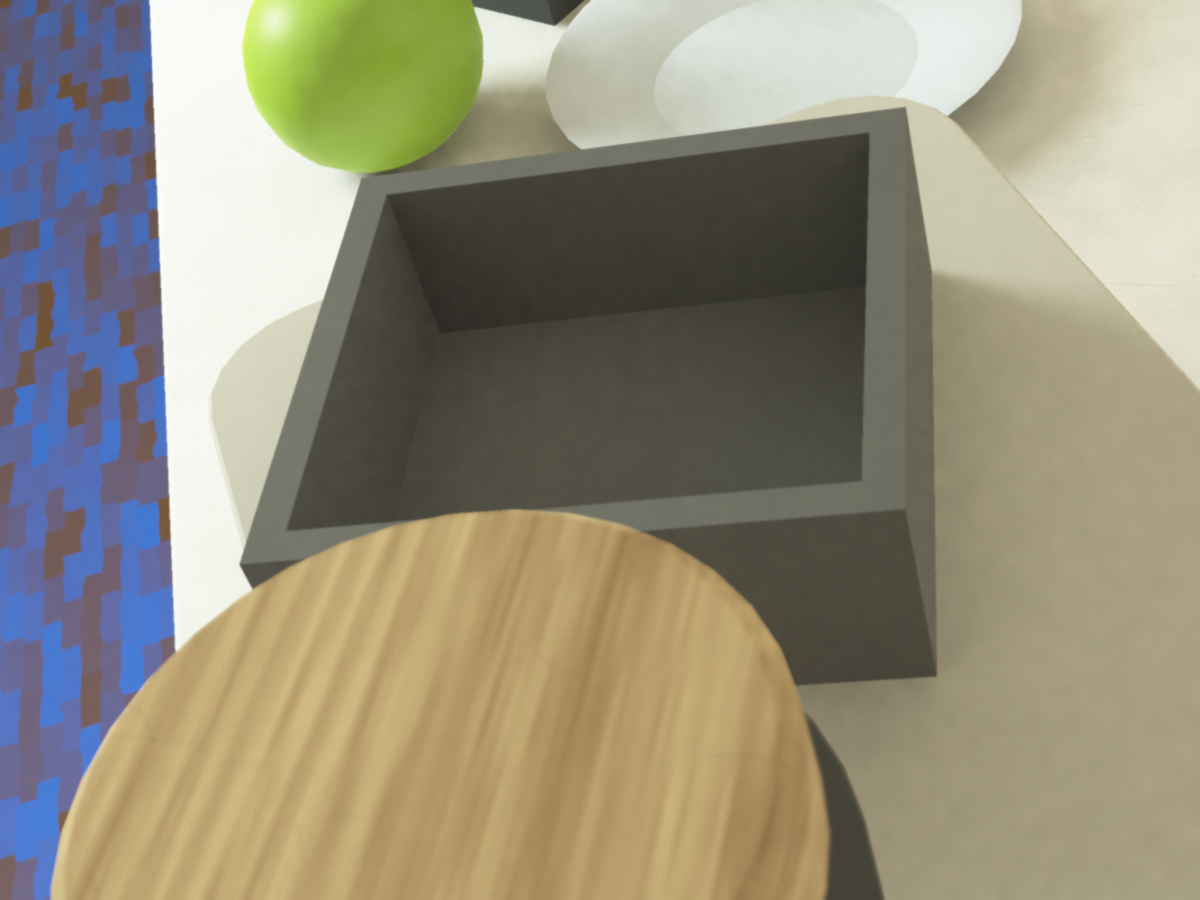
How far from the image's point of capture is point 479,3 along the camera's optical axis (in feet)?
2.560

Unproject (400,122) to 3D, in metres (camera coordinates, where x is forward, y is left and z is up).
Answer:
(0.675, 0.067, 0.111)

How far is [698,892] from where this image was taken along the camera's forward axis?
0.484ft

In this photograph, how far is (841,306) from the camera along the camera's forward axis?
35.8 cm

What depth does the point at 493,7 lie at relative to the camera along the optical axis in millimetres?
776

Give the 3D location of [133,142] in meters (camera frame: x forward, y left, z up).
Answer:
(2.360, 0.551, 0.363)

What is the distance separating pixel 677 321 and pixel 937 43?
349 millimetres

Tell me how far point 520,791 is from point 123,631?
65.45 inches

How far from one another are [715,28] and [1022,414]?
42.0cm

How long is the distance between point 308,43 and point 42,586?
1266 mm

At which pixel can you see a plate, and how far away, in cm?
[763,61], 70.3 cm

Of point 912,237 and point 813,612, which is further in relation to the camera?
point 912,237

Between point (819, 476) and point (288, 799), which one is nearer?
point (288, 799)

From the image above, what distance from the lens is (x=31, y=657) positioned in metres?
1.767

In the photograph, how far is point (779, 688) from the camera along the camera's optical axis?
0.526 feet

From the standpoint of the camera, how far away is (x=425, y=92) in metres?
0.673

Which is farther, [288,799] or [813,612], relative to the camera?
[813,612]

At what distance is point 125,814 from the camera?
6.54 inches
